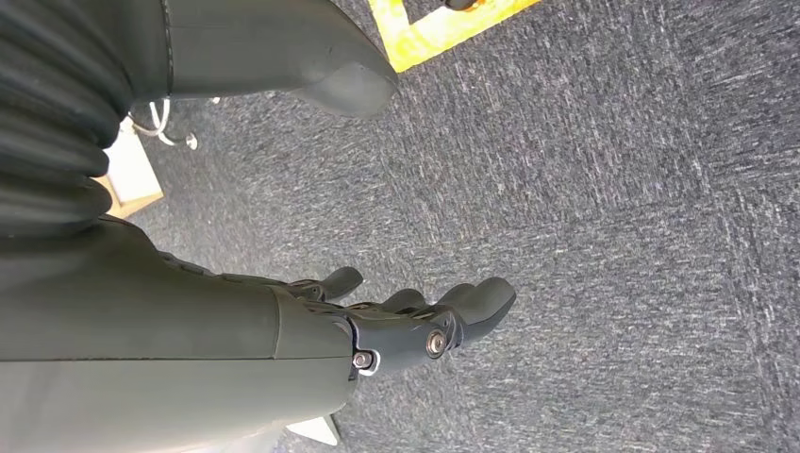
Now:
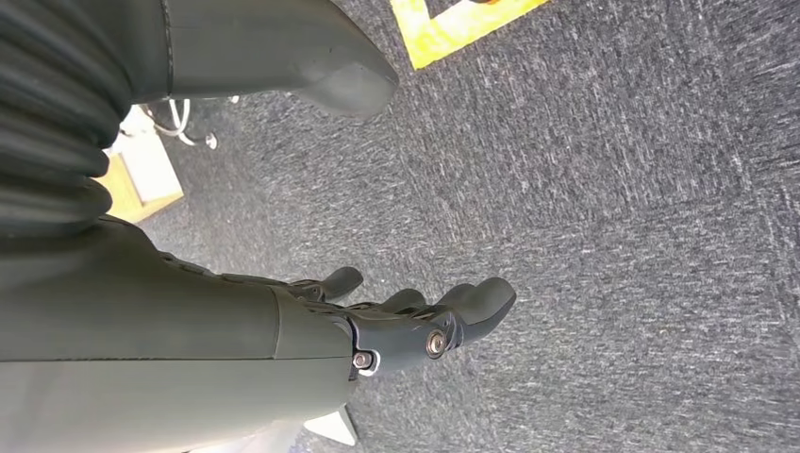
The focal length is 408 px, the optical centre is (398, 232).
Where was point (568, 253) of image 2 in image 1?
[542, 253]
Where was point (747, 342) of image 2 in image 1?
[708, 336]
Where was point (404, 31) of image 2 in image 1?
[384, 36]
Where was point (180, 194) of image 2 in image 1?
[160, 195]
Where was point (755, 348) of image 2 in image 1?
[714, 342]
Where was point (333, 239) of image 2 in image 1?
[315, 239]
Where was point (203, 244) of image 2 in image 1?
[183, 245]
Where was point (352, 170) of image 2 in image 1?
[333, 171]
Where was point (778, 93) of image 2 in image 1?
[732, 103]
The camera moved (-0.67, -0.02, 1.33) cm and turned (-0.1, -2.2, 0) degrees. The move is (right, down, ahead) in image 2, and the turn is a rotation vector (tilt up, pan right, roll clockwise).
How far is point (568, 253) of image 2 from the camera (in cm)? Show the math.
In image 1: (542, 253)
Lens distortion: small
With the camera's turn undone = (542, 253) rotated by (0.1, 2.2, 0) degrees = (560, 253)
Shift in x = 560 - 568 = -8 px, too small to triangulate
Estimated depth: about 63.5 cm
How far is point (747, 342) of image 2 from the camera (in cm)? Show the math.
In image 1: (708, 336)
Lens distortion: small
With the camera's turn undone = (708, 336) rotated by (0.1, 2.2, 0) degrees = (733, 338)
Shift in x = 733 - 747 = -14 px
Pixels from centre = 733 - 398 = 335 px
Depth = (focal length * move right - pixels from centre * move ahead) / shift = (408 * (-0.67) - 335 * 1.33) / (-14) = (-273.36 - 445.55) / (-14) = -718.91 / (-14) = 51.4 cm
